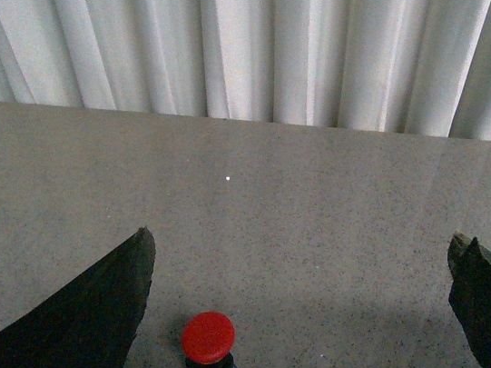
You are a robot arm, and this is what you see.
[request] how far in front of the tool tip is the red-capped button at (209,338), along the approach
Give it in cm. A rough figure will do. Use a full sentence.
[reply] The approach depth from the fingertips to the red-capped button at (209,338) is about 7 cm.
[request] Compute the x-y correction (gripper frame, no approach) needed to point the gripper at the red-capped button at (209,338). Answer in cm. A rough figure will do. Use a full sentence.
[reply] Aligning the claw with the red-capped button at (209,338) in the end effector's frame takes 5 cm to the left and 15 cm down.
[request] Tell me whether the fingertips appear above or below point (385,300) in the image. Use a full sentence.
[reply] The fingertips appear above point (385,300) in the image.
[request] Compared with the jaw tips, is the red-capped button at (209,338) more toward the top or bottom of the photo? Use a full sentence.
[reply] The red-capped button at (209,338) is closer to the bottom edge than the jaw tips.
